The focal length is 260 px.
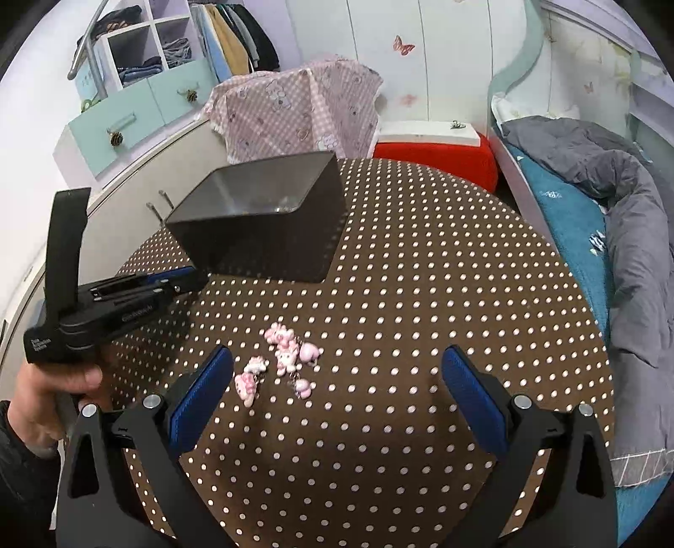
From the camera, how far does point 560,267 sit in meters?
0.16

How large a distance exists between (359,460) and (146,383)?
179mm

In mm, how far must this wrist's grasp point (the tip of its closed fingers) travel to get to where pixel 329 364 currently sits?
32

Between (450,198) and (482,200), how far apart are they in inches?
1.34

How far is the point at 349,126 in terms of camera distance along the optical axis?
1.00 metres

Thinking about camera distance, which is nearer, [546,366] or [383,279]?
[546,366]

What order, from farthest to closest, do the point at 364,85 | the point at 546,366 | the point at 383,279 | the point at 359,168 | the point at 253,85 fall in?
the point at 364,85 > the point at 253,85 > the point at 359,168 > the point at 383,279 > the point at 546,366

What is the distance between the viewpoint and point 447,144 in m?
1.12

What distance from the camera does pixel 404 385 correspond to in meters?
0.14

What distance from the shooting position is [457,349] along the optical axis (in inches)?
4.00

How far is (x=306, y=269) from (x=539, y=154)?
45.35 inches

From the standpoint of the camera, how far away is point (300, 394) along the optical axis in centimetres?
14.0

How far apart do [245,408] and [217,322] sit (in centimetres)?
7.9

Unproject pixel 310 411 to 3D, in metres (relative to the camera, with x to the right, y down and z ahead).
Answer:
(-0.015, 0.079, 0.137)

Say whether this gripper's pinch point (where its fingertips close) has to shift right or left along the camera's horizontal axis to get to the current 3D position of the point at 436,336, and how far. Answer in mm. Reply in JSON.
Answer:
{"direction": "right", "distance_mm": 63}

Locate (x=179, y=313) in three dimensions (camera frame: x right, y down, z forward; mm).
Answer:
(-145, 36, 209)

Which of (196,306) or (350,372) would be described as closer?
(350,372)

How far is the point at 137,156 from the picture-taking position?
0.67 meters

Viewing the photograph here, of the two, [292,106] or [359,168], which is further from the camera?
[292,106]

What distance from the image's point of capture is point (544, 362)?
120mm

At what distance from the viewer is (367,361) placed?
152mm

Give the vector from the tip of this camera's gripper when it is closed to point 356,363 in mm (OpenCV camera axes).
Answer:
(11, 17, 23)

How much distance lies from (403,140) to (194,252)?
1.30 meters

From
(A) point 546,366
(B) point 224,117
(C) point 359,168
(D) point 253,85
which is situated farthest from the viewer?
(B) point 224,117

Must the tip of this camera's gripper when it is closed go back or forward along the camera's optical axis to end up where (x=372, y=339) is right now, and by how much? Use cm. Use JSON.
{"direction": "forward", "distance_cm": 3.2}

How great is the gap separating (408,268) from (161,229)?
35.9cm

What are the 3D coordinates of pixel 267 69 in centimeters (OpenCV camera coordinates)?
(-37.8, -113.1, 106.7)
